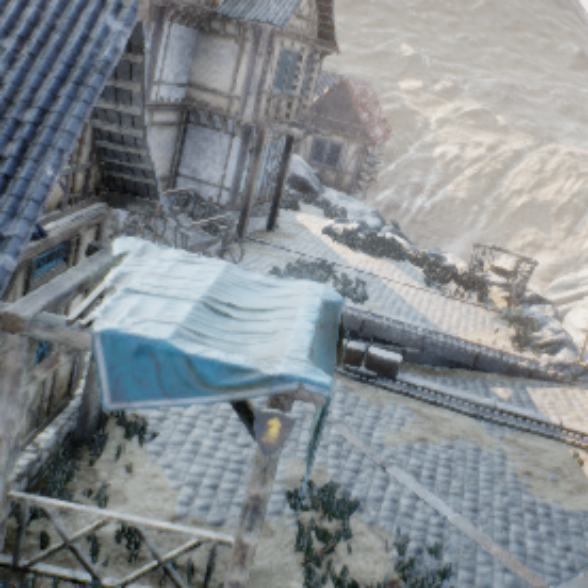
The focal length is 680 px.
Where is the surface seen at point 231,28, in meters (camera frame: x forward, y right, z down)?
(20.47, -1.86, -8.22)

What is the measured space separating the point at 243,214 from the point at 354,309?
5.76 meters

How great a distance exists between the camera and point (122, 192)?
10747 millimetres

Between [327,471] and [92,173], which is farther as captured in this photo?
[327,471]

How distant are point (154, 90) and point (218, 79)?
2.31 metres

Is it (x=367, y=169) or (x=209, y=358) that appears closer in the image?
(x=209, y=358)

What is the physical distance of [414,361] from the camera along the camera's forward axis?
60.2 feet

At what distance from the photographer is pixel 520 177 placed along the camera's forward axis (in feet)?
221

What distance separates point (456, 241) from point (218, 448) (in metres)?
51.4

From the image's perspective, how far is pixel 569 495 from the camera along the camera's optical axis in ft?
39.9

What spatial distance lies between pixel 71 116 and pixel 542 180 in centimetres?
6658

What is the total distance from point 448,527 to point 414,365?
25.6 ft

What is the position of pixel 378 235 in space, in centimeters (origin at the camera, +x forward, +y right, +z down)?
(2749, 355, -250)

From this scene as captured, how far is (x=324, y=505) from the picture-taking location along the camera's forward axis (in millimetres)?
10306

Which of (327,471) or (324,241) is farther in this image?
(324,241)

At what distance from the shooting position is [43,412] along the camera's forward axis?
33.1 feet

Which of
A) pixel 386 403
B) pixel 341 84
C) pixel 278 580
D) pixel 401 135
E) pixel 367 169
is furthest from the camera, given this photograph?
pixel 401 135

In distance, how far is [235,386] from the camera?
282 inches

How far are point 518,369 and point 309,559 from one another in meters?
10.1

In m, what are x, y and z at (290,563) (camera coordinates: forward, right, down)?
(9.31, 0.04, 3.38)

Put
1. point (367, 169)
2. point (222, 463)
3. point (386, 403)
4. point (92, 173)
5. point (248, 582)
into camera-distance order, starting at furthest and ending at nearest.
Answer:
point (367, 169)
point (386, 403)
point (222, 463)
point (92, 173)
point (248, 582)

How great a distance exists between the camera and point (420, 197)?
64.1 m

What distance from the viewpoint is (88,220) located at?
9616mm
